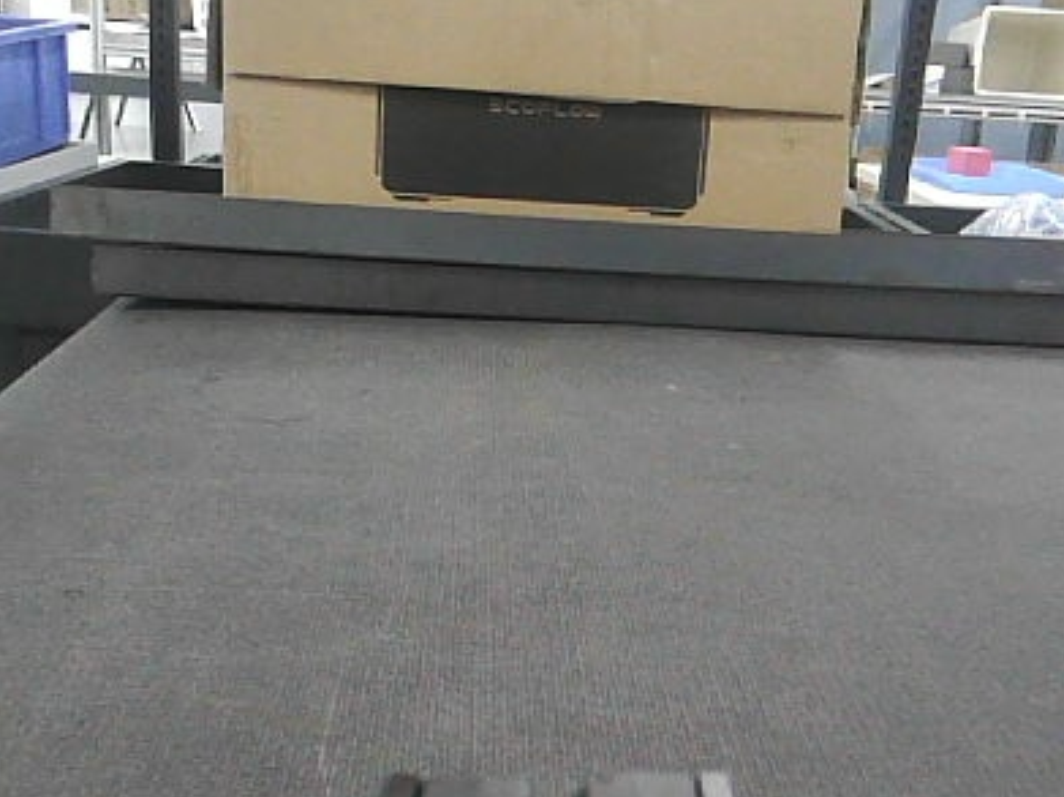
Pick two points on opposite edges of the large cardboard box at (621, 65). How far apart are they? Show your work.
True size: about 44.9 cm
Opposite edges: (223, 40), (858, 81)
Size in pixels = sqrt((858 - 223)^2 + (81 - 40)^2) = 636 px
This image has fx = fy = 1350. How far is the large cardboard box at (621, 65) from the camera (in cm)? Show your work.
Distance = focal length * true size / size in pixels = 1350 * 44.9 / 636 = 95.3 cm
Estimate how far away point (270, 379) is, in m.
0.813
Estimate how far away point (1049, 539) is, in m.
0.630
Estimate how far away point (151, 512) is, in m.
0.600
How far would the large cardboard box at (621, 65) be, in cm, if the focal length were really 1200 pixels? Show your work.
Distance = focal length * true size / size in pixels = 1200 * 44.9 / 636 = 84.7 cm
